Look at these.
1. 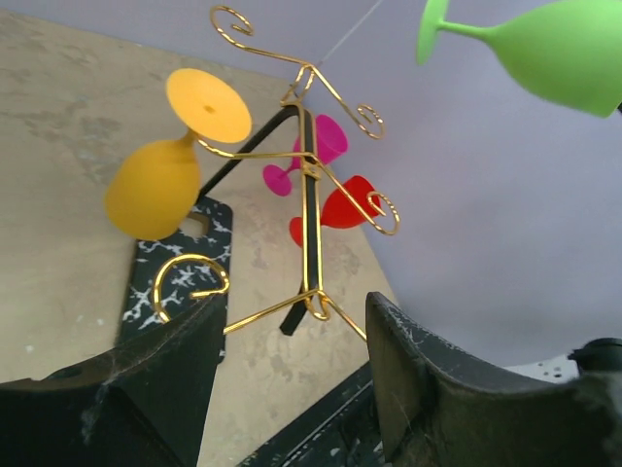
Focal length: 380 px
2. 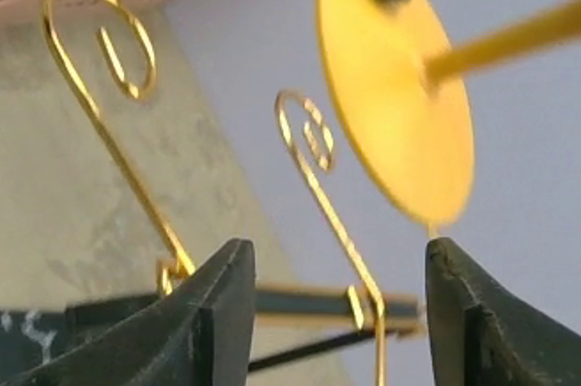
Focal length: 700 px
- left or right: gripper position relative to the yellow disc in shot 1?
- Right
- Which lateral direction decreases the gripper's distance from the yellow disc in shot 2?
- Right
